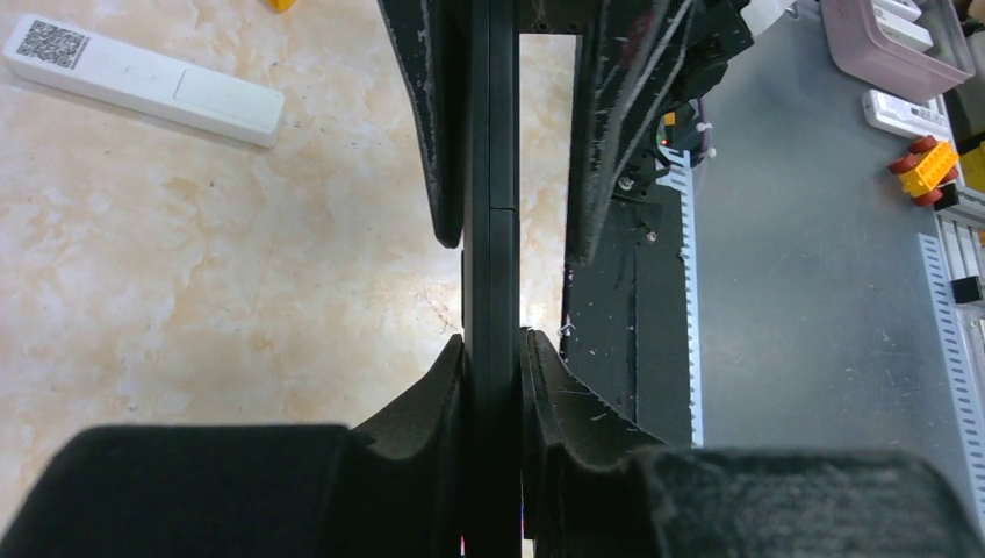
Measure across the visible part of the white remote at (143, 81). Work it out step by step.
Physical span ≈ 3.8 cm
Edge pixels: (135, 109), (152, 52)
Apparent span = sqrt((152 - 135)^2 + (109 - 52)^2) = 59 px
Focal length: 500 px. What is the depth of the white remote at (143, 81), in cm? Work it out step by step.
Depth = focal length * physical span / apparent span = 500 * 3.8 / 59 = 32.2 cm
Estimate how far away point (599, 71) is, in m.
0.116
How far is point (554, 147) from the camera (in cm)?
44.4
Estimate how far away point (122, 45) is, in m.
0.315
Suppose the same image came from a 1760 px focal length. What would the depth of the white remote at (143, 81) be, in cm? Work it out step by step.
Depth = focal length * physical span / apparent span = 1760 * 3.8 / 59 = 113.4 cm
